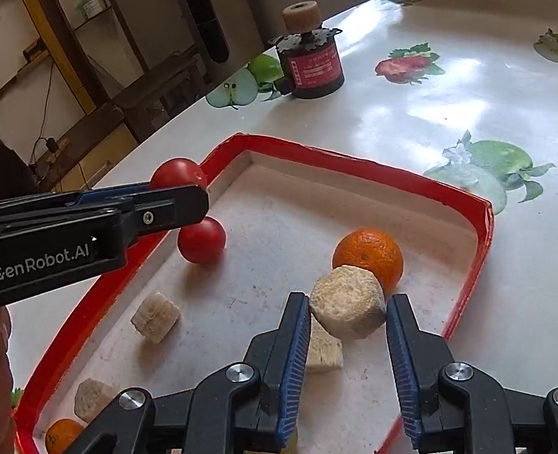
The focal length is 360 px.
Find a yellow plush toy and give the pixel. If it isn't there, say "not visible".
not visible

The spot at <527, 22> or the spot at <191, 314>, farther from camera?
the spot at <527, 22>

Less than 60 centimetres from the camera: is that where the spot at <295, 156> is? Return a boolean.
true

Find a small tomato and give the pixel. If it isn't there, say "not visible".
<201, 239>

